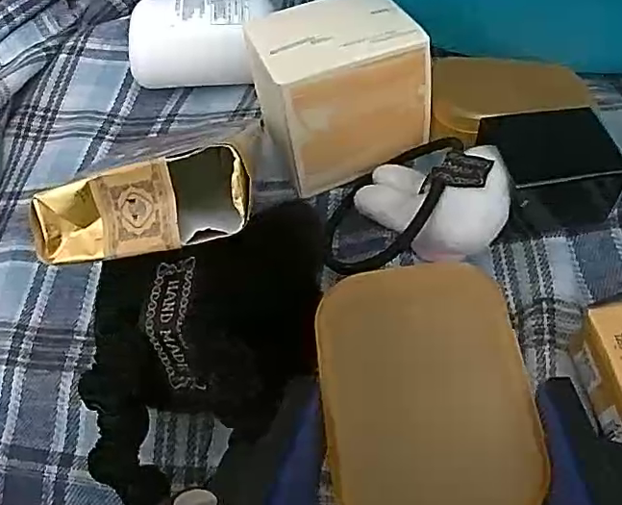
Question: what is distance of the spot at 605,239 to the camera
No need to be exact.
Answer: 7 inches.

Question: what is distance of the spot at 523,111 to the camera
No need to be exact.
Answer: 7 inches.

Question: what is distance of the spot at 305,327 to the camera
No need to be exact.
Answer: 6 inches.

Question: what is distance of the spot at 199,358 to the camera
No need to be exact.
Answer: 5 inches.

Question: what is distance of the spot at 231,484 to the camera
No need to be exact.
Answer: 3 inches.

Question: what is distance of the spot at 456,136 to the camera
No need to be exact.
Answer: 7 inches.

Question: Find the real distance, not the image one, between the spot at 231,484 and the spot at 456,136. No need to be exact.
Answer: 6 inches.

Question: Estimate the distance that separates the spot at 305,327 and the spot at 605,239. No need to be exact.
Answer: 4 inches.

